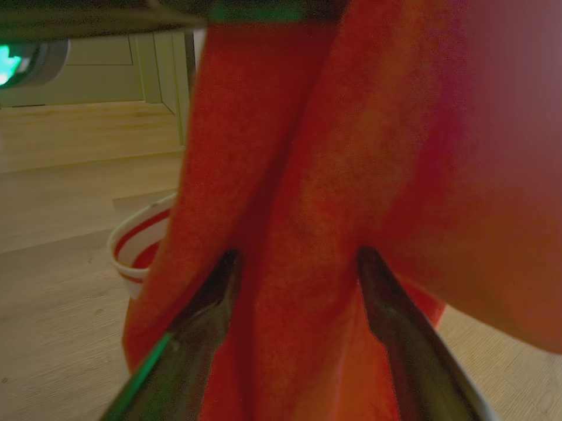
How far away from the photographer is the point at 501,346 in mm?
673

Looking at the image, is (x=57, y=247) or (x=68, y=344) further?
(x=57, y=247)

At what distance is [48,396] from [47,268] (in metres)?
0.365

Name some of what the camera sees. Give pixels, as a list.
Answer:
- hanging red garment [392,146]

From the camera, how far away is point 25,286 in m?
0.717

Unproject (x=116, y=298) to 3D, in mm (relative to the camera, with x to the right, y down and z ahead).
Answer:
(-394, 212, 714)

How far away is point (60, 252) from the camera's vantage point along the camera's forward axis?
81.9 cm

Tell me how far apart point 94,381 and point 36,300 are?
0.275 metres

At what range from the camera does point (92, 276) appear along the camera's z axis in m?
0.766

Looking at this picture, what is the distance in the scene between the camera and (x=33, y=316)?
2.153ft

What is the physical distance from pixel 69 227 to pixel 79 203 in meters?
0.155

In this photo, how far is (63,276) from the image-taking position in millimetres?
754

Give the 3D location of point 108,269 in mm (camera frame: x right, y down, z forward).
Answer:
(-457, 157, 793)

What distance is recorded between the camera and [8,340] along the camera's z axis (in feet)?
1.965

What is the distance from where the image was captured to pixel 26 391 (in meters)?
0.519

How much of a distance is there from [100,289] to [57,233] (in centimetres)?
28.9
